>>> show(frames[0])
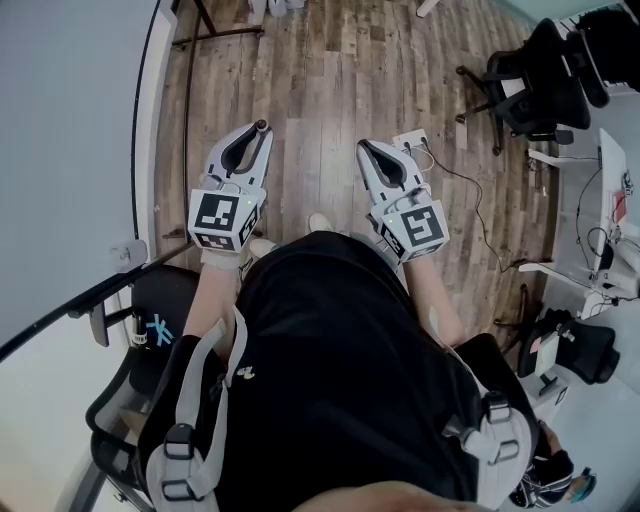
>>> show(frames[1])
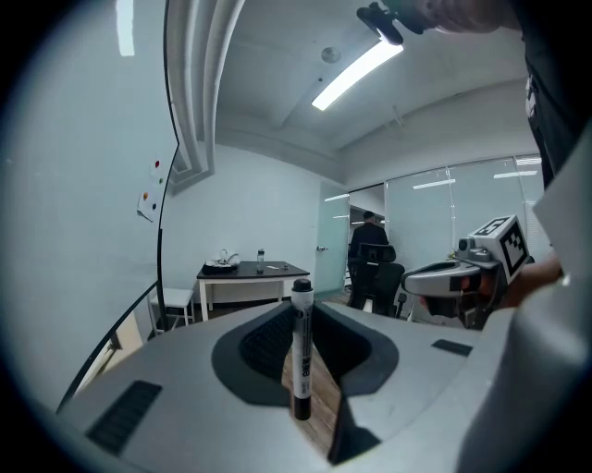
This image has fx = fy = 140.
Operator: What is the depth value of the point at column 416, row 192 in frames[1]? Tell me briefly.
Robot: Approximately 1.72 metres.
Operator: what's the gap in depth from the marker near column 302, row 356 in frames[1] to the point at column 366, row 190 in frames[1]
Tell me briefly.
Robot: Looks like 2.52 metres.
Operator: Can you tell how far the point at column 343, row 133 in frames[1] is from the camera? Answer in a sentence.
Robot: The depth is 2.35 metres.
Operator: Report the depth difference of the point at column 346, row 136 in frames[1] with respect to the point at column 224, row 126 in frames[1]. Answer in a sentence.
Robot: It's 0.59 metres farther away.
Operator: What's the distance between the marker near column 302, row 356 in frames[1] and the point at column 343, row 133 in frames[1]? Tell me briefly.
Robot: Looks like 3.20 metres.
